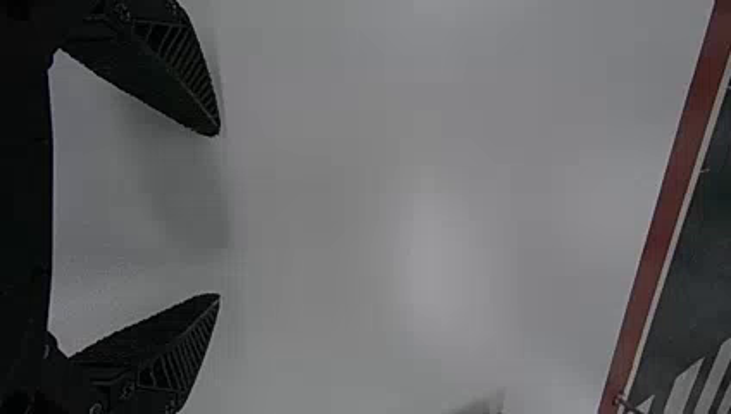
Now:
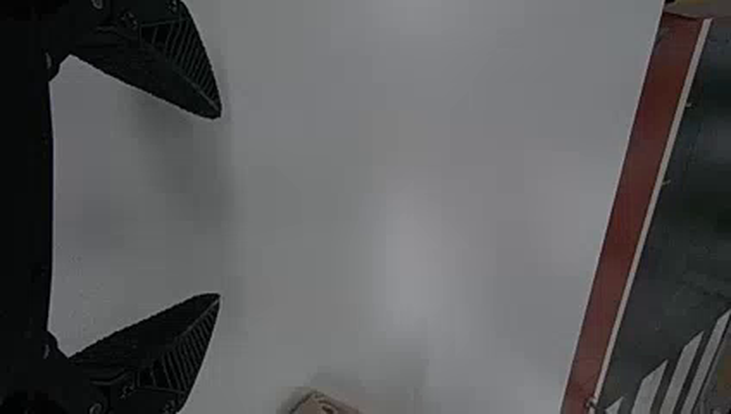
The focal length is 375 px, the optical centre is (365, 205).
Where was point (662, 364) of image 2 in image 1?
[698, 361]
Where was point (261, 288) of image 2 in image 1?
[288, 270]
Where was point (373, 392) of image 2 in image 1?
[406, 384]
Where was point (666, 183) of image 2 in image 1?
[704, 171]
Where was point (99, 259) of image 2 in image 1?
[114, 235]
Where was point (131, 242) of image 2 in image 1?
[149, 216]
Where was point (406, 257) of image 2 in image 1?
[443, 239]
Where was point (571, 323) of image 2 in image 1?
[615, 314]
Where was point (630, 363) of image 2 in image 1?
[662, 359]
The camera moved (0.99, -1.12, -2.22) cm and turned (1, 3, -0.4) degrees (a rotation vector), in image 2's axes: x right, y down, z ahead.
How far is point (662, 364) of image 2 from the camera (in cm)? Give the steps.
Match in image 1: (698, 361)
Lens distortion: small
With the camera's turn undone = (698, 361) rotated by (-1, -3, 0.4) degrees = (666, 364)
Parallax in x = 666 - 662 = 4 px, too small to triangulate
Estimated depth ≈ 374.7 cm
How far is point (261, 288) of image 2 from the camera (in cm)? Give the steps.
Match in image 1: (288, 270)
Lens distortion: small
With the camera's turn undone = (288, 270) rotated by (-1, -3, 0.4) degrees = (267, 277)
Parallax in y = 277 - 288 = -11 px
Pixels from centre = 277 - 205 = 72 px
Depth = (focal length · move down - pixels from centre · move ahead) / parallax = (375 · (-1.12) - 72 · (-2.22)) / (-11) = (-420 - (-159.84)) / (-11) = -260.16 / (-11) = 23.7 cm
